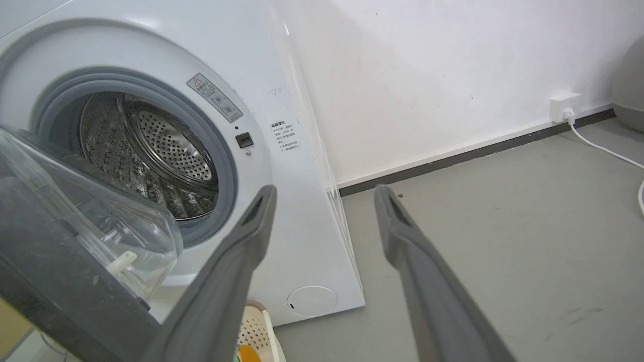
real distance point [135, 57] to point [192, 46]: 9.1 cm
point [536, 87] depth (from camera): 85.9 cm
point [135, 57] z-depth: 32.9 cm
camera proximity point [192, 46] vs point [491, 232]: point [192, 46]
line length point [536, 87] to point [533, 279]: 71.8 cm
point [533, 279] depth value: 52.5 cm
